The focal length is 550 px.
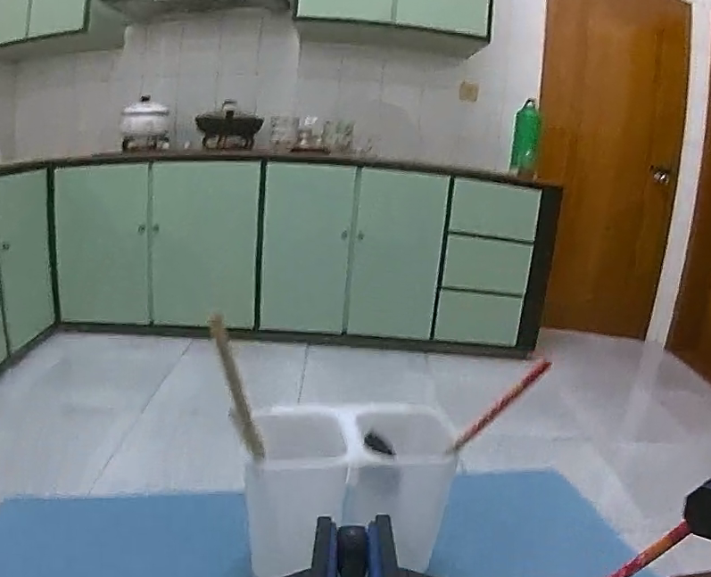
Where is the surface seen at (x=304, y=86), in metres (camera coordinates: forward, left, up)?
(2.440, 0.231, 0.954)

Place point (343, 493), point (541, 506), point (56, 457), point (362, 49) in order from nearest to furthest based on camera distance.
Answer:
1. point (343, 493)
2. point (541, 506)
3. point (56, 457)
4. point (362, 49)

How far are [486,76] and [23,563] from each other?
8.448ft

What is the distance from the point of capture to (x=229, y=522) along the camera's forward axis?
1.394ft

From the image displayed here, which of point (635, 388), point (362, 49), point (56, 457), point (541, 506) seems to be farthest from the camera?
point (362, 49)

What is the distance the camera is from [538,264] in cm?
214.0

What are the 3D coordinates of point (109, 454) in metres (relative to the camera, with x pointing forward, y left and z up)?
(1.324, 0.671, -0.428)

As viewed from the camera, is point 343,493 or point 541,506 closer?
point 343,493

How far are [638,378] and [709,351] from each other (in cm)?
61.0

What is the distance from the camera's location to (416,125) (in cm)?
248.6

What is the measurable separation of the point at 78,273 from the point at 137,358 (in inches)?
20.55

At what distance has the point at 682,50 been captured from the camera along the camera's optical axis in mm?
2323

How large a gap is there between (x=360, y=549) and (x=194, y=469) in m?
1.339

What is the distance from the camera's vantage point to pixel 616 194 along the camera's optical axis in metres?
2.545

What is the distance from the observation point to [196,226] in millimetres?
2098

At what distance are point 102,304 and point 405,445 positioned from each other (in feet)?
6.895

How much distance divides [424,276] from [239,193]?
2.592 ft

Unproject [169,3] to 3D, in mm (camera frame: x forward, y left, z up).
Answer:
(2050, 778, 1275)

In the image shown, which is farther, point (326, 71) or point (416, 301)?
point (326, 71)

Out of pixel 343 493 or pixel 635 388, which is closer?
pixel 343 493

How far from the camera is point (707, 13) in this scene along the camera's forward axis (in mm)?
2181

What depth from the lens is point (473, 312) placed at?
2.196 metres

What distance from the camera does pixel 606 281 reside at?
8.763 feet
